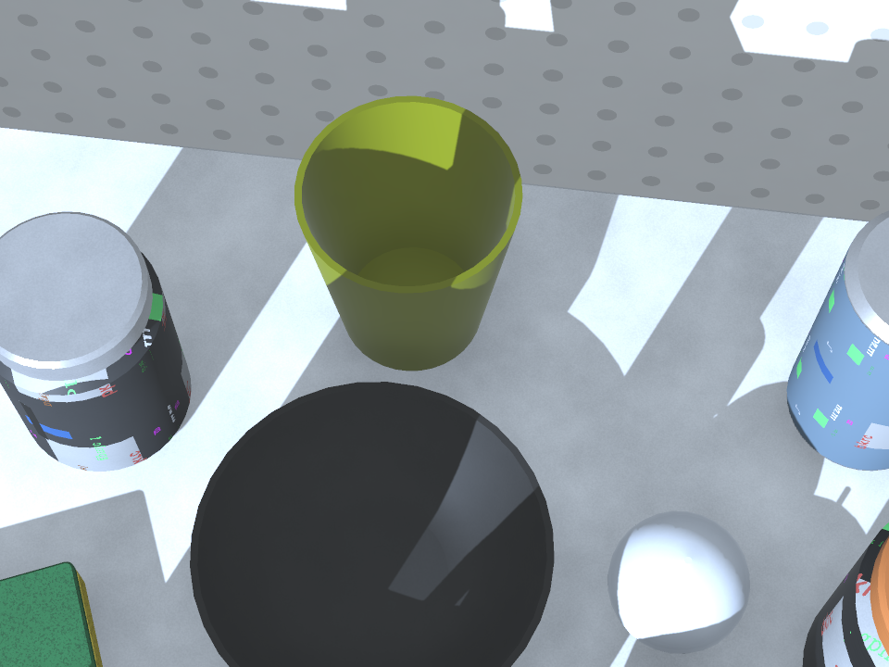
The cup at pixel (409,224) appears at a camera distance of 73.5 centimeters.
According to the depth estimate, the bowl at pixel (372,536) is 68.9 centimeters from the camera.
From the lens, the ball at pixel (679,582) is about 62.8 centimeters away.
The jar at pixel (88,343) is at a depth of 61.3 centimeters.
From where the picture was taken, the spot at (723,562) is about 63.4 centimeters away.
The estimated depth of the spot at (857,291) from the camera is 60.9 centimeters.
